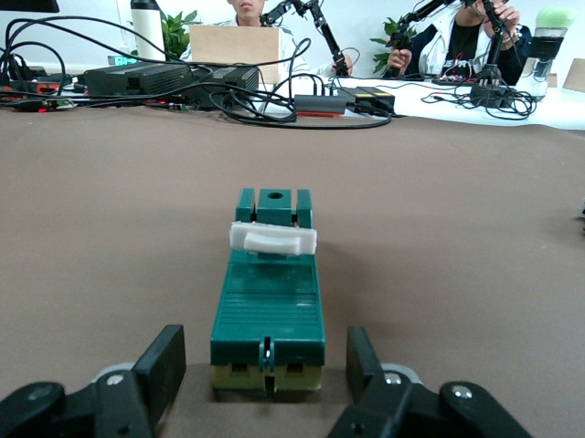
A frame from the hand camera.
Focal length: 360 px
**Between the point at column 323, row 159 and the load switch at column 268, row 306, how far is it? Measure in millimetres. Roughly is fine. Just the number.**
290

**which of the load switch at column 268, row 306 and the point at column 139, row 150 does the camera see from farther away**
point at column 139, row 150

**What depth does the camera see the point at column 97, row 118 at? Measure in millimetres. Roughly is fine. Just the number.**
545

**The point at column 522, row 240 is how far from the camera? Measure in millimetres. Roughly is fine. Just the number.**
260

**Okay, how far behind the point at column 482, row 404 does the point at column 239, row 361 sit? Measure in millimetres. Roughly is fine. Just the number.**
36

**So which is further, the point at column 548, row 381 or the point at column 323, row 159?**
point at column 323, row 159

**Tell me how far it is between the point at column 522, row 240 and the point at column 139, row 150. Measure in millimetres. Roughly is fine. Just the number.**
399

**Find the distance between the point at column 239, row 361 and the point at column 482, row 404. Measure in millimetres. Roughly is fine. Just the number.**
82

